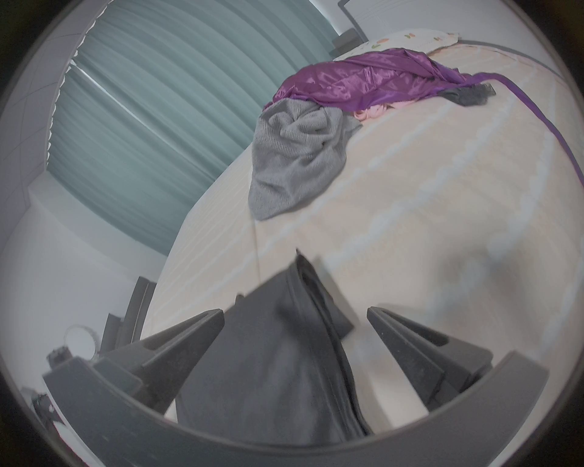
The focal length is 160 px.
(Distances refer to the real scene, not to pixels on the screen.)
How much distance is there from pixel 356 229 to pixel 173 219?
213.7 cm

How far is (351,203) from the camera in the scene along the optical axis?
0.157 metres

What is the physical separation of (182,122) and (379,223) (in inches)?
64.09

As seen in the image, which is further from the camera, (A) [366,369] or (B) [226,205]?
(B) [226,205]

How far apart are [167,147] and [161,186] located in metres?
0.460

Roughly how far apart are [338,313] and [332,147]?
19.5 cm

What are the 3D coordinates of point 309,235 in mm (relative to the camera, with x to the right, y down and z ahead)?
(19, 2, 173)

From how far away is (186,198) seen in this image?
1.499 m

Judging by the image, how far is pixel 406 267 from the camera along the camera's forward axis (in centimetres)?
9.5

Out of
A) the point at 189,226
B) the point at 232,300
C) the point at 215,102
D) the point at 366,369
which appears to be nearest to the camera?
the point at 366,369

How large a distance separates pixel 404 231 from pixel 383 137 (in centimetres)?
15.4

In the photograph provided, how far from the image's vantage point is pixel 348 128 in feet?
0.732

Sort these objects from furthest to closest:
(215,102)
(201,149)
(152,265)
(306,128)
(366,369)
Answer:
(152,265)
(201,149)
(215,102)
(306,128)
(366,369)

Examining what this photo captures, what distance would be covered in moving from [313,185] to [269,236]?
0.093m

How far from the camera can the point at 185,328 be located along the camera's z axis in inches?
2.32

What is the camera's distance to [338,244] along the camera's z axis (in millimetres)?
143

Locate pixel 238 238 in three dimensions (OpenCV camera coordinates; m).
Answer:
(-0.098, 0.009, 0.283)

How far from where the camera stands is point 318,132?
0.621 ft

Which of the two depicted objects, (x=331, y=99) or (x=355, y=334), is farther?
(x=331, y=99)

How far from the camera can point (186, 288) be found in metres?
0.348

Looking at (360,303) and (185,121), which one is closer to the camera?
(360,303)

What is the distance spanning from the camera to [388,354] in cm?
7.4

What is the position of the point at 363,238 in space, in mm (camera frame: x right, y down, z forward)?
(62, 4, 130)
